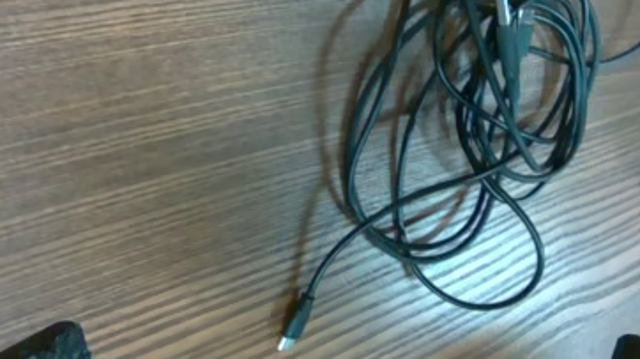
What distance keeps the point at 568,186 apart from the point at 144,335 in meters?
0.255

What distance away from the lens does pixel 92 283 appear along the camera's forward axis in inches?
8.57

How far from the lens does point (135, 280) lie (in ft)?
0.740

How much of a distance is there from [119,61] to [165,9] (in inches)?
0.95

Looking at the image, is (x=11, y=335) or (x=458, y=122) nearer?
(x=11, y=335)

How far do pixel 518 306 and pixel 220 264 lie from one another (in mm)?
202

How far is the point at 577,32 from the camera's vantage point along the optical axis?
0.294 m

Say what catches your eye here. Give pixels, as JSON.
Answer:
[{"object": "cables", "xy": [480, 101]}]

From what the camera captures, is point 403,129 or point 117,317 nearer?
point 117,317

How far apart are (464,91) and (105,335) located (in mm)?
189

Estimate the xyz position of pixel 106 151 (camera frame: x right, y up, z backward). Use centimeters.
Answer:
(-7.5, 1.0, -20.7)

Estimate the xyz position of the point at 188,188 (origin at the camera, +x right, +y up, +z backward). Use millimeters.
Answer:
(-51, -3, -226)

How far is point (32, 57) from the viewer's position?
0.618 feet

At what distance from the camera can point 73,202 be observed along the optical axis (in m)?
0.207

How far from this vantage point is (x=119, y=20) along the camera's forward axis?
0.198m

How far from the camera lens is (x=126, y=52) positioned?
20.2cm

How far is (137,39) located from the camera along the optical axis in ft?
0.664
